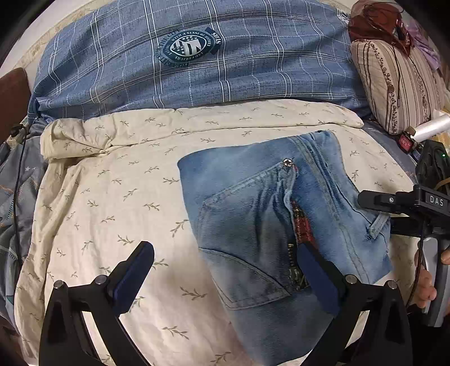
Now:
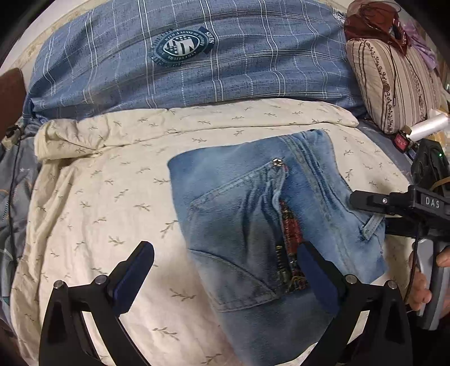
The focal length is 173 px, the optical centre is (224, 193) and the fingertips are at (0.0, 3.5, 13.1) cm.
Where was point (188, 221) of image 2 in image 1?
[200, 220]
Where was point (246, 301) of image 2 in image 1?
[258, 298]
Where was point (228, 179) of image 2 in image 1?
[239, 179]
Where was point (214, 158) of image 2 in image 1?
[224, 158]
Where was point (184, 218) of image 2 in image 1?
[196, 217]
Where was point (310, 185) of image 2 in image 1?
[319, 185]
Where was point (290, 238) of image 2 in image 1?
[301, 236]
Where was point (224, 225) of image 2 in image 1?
[236, 224]
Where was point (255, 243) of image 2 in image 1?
[267, 241]
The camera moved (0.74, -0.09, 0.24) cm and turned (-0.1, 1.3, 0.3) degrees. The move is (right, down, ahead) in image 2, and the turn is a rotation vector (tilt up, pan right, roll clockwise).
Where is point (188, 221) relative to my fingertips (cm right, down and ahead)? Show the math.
Same point in image 1: (200, 220)
Lens distortion: small
Corrected for the turn = (200, 220) rotated by (0.1, -1.3, -0.3) degrees = (196, 220)
Parallax in x = 196 − 188 = 8 px, too small to triangulate
Depth by eye ≈ 16.7 cm
Right of the camera = (x − centre x) × depth ÷ focal length = (188 − 224) × 16.7 ÷ 173 = -3.5 cm
Down from the camera = (y − centre y) × depth ÷ focal length = (221 − 193) × 16.7 ÷ 173 = 2.7 cm
From the fingertips = (right, down, depth) − fingertips = (-3.5, 2.7, 16.7) − (0.0, 3.5, 13.1) = (-3.5, -0.8, 3.6) cm
Would the fingertips close on that exact spot? no
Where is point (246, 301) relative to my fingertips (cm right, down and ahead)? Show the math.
Same point in image 1: (258, 298)
Lens distortion: too large to triangulate
Depth by eye ≈ 11.4 cm
Right of the camera ≈ 1.7 cm
Down from the camera ≈ 8.2 cm
From the fingertips = (right, down, depth) − fingertips = (1.7, 8.2, 11.4) − (0.0, 3.5, 13.1) = (1.7, 4.7, -1.7) cm
Would the fingertips close on that exact spot? no
